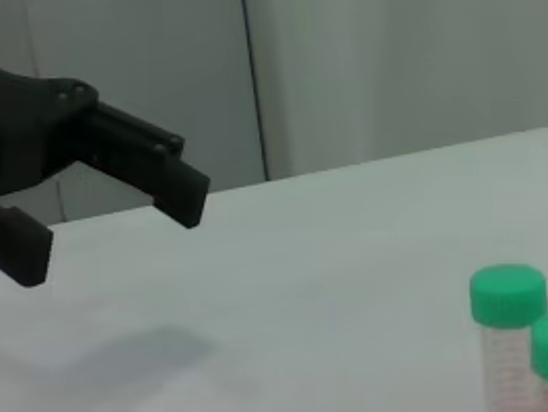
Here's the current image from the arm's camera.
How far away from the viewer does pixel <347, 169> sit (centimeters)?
I'd estimate 88.0 cm.
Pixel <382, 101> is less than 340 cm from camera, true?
yep
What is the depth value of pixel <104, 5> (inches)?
I'd say 80.5 in.
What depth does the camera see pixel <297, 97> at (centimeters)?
Pixel <297, 97> sits about 189.1 cm away.
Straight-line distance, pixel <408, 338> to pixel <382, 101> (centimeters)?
Straight line: 94.8 cm.
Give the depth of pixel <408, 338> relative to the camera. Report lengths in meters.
0.620 m or so.
